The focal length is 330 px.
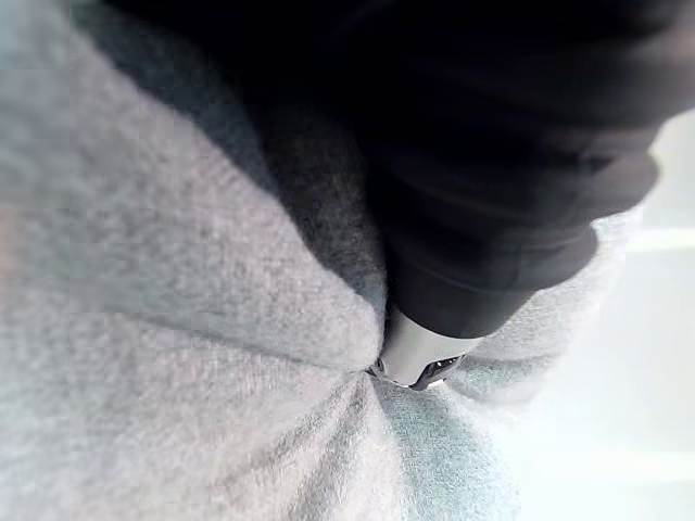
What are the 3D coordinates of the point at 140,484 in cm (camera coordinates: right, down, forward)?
(-3.7, 3.7, 5.6)

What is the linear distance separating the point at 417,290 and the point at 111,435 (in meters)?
0.06

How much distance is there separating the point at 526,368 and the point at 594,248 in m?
0.06

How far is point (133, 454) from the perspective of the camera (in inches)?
2.15

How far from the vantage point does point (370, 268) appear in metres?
0.07

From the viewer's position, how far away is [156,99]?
4.8cm

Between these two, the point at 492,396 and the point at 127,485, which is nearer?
the point at 127,485

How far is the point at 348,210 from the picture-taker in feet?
0.22

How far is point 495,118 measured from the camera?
5.6cm

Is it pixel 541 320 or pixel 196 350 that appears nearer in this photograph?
pixel 196 350

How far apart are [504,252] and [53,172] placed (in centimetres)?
7.3

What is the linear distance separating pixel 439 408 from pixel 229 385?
0.08m

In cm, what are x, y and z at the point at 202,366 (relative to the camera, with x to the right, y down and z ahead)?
(-2.8, 1.8, 6.0)

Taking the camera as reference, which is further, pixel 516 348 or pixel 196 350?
pixel 516 348

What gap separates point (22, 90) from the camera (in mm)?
40

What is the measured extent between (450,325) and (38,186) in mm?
72

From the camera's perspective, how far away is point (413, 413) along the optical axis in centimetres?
11.1

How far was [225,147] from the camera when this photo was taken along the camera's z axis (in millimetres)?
54

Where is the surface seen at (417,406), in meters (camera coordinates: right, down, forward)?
(0.021, 0.046, 0.112)

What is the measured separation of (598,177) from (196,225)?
0.215 feet

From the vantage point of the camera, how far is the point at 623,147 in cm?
5.3
